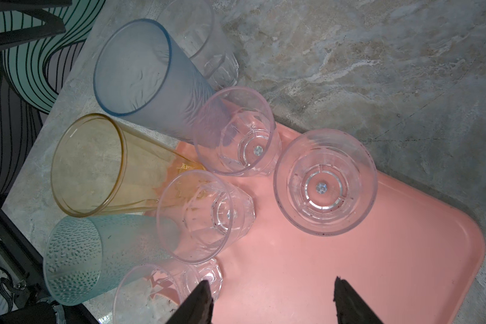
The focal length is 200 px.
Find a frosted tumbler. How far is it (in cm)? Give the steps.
Position in the image: (169, 86)
Endpoints: (134, 122), (172, 39)
Span in pixels = sqrt((172 - 134)**2 + (122 - 39)**2) = 91 px
True span ~ 7.3 cm
Distance = focal length * true span / span in pixels = 200 * 7.3 / 91 = 16.0 cm
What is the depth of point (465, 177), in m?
0.223
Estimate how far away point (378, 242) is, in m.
0.232
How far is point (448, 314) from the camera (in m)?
0.207
